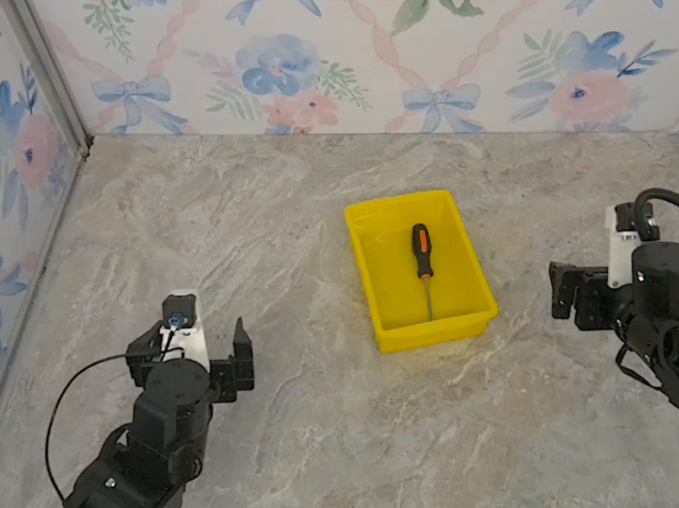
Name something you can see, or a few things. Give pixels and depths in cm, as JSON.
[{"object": "orange black handled screwdriver", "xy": [423, 244], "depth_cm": 103.8}, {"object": "yellow plastic bin", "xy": [405, 307], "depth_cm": 99.3}]
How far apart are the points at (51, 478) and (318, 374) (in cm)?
42.3
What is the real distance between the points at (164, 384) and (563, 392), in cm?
58.0
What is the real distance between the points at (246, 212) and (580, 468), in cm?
65.0
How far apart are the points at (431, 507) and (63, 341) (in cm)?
58.1
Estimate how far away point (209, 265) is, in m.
1.052
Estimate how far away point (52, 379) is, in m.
0.930
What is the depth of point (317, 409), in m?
0.903
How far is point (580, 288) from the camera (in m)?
0.707
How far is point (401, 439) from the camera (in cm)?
87.8
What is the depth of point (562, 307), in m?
0.738
